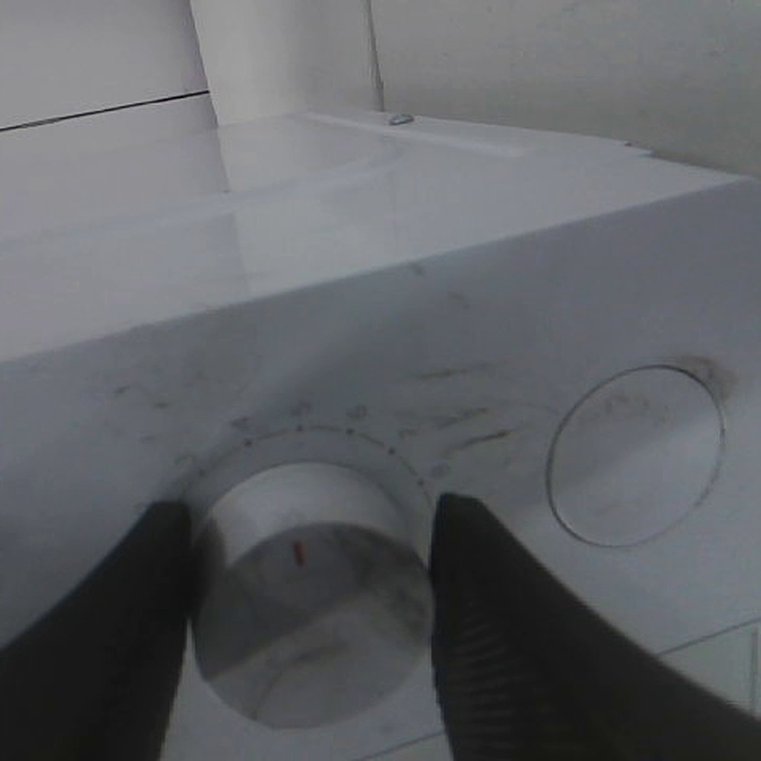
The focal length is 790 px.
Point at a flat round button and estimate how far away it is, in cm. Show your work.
Position in the image: (633, 457)
Opposite edges: (565, 526), (704, 387)
Size in pixels = √((704 − 565)² + (526 − 387)²) = 197 px
Physical size ≈ 3.6 cm
Distance = focal length × physical size ÷ size in pixels = 790 × 3.6 ÷ 197 = 14.4 cm
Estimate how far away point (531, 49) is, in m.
0.241
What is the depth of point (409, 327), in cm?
12.9
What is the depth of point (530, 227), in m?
0.133
